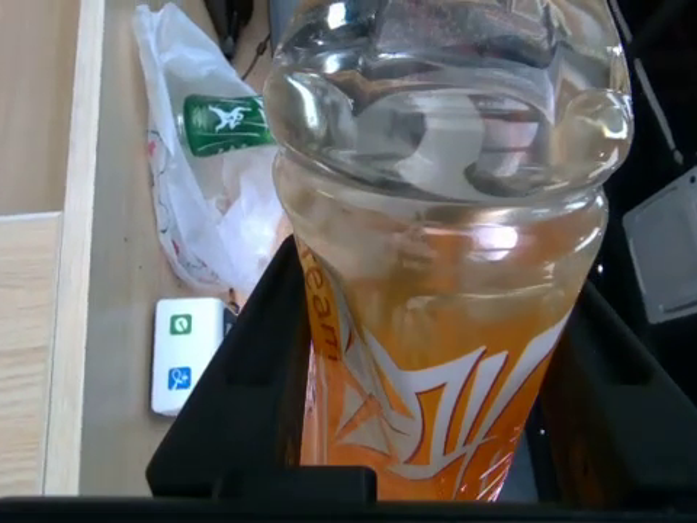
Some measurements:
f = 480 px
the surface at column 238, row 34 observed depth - 103 cm
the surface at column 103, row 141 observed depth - 30 cm
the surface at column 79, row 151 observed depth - 28 cm
